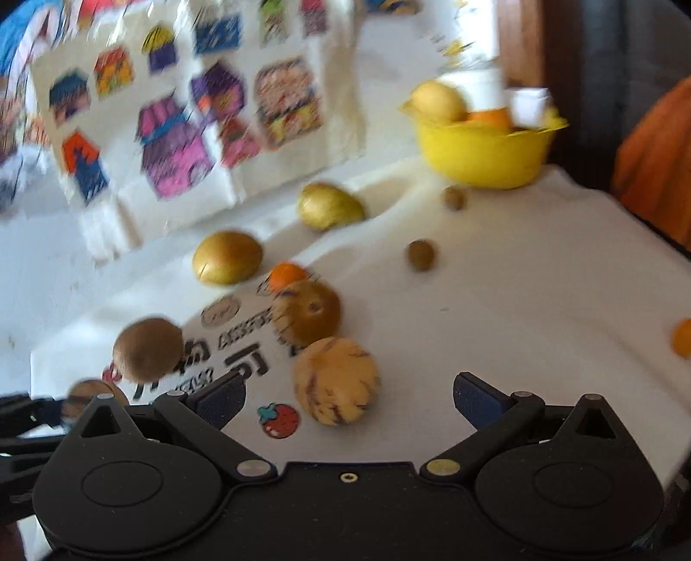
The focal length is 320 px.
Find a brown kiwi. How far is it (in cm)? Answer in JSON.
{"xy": [150, 347], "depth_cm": 20.8}
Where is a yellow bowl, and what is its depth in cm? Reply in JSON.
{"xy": [478, 154], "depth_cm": 30.3}
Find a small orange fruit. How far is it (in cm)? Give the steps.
Location: (286, 271)
Edges: (268, 282), (300, 267)
Size in the image = √((300 - 268)² + (282 - 267)²) = 35 px
Real size ≈ 3.1 cm
Depth = focal length · real size / size in the image = 320 · 3.1 / 35 = 28.3 cm
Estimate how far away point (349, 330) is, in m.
0.252
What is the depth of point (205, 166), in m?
0.306
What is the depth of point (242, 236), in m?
0.287
